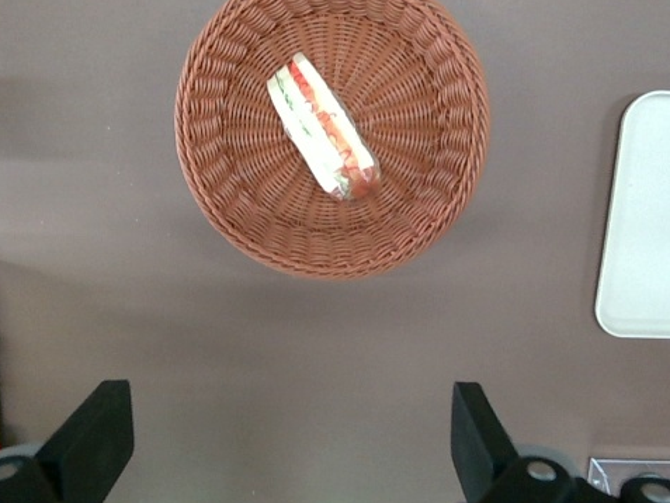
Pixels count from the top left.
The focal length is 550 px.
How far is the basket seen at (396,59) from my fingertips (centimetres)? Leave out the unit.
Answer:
42.8
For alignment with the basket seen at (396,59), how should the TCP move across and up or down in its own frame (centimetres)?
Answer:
right by 7.3 and up by 14.1
